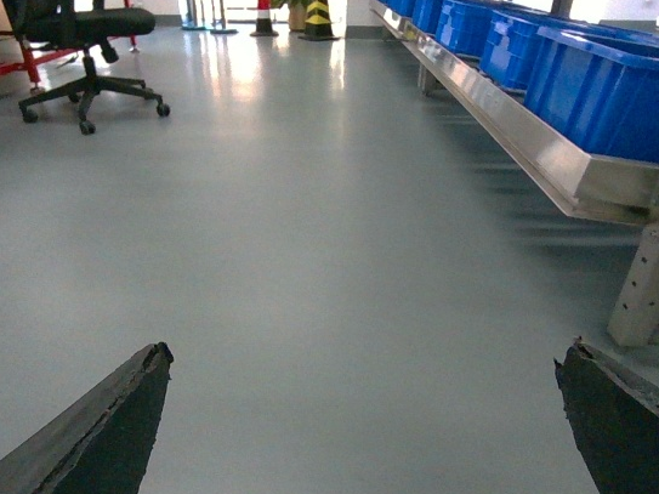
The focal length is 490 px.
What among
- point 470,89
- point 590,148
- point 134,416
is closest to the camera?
point 134,416

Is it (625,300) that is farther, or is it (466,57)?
(466,57)

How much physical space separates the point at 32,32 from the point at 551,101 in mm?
1984

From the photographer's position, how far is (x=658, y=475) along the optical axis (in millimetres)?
75

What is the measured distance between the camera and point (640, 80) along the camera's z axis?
0.761m

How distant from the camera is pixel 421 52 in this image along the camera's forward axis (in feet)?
6.533

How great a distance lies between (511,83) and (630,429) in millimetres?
1313

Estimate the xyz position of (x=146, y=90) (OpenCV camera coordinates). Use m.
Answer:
(-0.867, -0.741, 2.273)

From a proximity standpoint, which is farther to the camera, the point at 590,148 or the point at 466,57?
the point at 466,57

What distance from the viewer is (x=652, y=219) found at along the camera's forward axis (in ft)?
2.674

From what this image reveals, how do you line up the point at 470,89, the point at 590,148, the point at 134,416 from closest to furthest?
the point at 134,416, the point at 590,148, the point at 470,89

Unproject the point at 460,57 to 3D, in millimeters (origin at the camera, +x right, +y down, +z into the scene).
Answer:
(411, -597, 1538)

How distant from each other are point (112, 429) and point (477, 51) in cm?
175.5

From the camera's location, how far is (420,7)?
7.061 feet

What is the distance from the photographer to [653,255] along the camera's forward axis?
2.695ft

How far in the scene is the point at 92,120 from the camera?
222.3 centimetres

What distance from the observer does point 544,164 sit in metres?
0.914

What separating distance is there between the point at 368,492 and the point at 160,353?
677 mm

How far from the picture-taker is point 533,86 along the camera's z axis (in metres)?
1.057

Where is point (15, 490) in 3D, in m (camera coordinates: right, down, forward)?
(-0.042, 0.033, 0.063)

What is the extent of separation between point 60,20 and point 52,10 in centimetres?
18.1

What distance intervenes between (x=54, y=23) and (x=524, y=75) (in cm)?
180.2

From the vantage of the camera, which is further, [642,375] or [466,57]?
[466,57]
